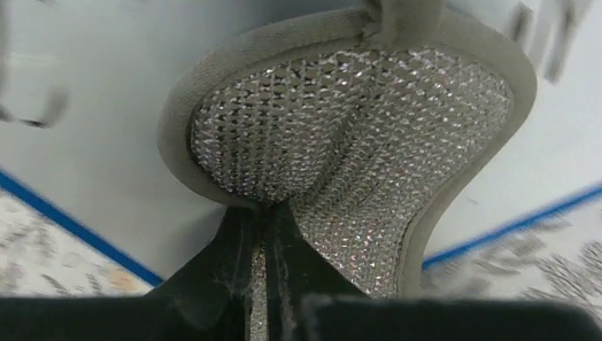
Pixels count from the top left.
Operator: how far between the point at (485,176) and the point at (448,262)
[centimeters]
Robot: Approximately 5.9 cm.
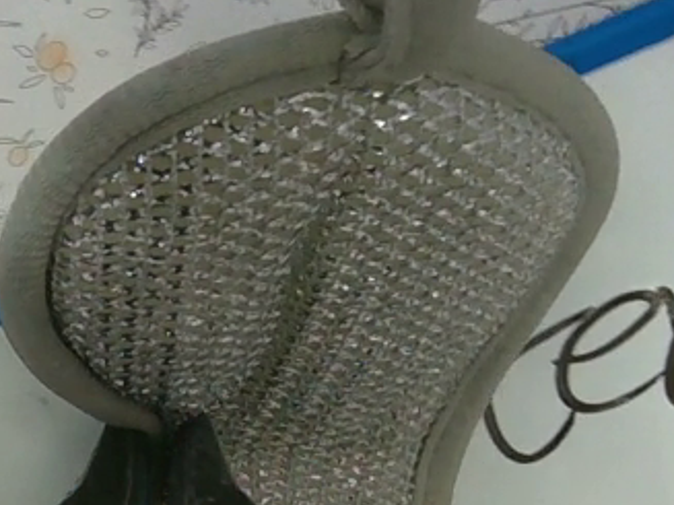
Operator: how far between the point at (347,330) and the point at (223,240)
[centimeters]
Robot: Approximately 2.7 cm.
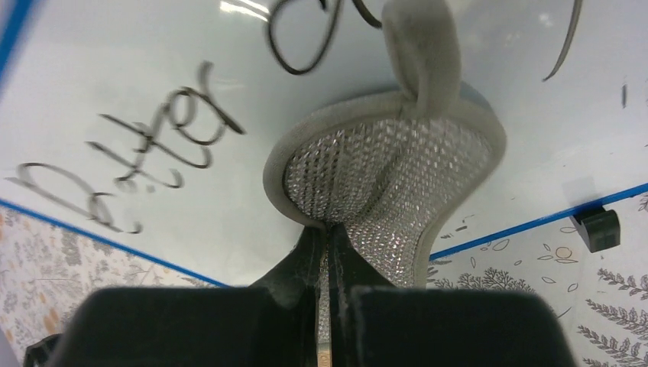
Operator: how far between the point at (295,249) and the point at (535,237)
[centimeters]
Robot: Approximately 15.7 cm.
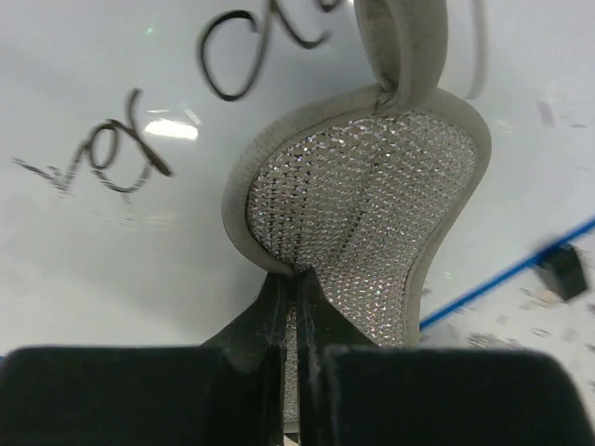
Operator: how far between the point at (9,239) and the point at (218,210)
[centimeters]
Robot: Approximately 7.8 cm.
